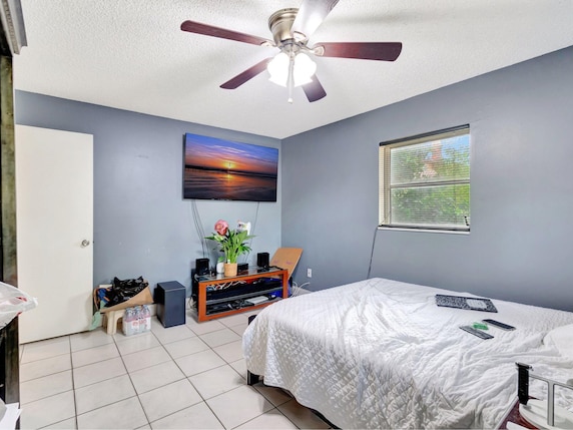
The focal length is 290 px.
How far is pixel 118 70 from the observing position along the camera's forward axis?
93.7 inches

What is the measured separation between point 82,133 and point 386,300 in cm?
330

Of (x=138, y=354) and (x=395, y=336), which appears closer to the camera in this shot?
(x=395, y=336)

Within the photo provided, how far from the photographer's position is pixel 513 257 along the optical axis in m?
2.21

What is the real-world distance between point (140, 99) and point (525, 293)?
386cm

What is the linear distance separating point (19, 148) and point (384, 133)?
3.49 meters

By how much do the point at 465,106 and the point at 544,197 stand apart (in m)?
0.98

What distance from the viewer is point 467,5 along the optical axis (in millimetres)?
1589

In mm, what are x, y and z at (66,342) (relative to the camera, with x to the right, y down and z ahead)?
(-2045, 1186, 2745)

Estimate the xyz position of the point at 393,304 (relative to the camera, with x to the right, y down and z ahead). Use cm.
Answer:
(79, 66, 209)

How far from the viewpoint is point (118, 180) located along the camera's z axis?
3.29 metres

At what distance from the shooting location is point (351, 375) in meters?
1.41

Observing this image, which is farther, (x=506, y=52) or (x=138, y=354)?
(x=138, y=354)

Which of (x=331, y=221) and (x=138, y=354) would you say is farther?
(x=331, y=221)

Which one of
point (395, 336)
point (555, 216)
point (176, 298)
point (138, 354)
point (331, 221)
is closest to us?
point (395, 336)

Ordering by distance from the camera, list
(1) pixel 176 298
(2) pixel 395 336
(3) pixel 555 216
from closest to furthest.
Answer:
(2) pixel 395 336 → (3) pixel 555 216 → (1) pixel 176 298

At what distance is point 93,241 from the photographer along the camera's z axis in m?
3.09

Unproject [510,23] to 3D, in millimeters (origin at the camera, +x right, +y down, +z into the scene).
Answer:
(1379, -1176, 1730)

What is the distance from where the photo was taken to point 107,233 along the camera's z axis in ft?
10.6

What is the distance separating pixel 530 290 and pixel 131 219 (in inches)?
152

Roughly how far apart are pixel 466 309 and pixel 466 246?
2.36ft

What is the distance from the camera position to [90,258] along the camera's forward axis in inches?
117

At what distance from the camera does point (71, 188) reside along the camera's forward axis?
2.89m
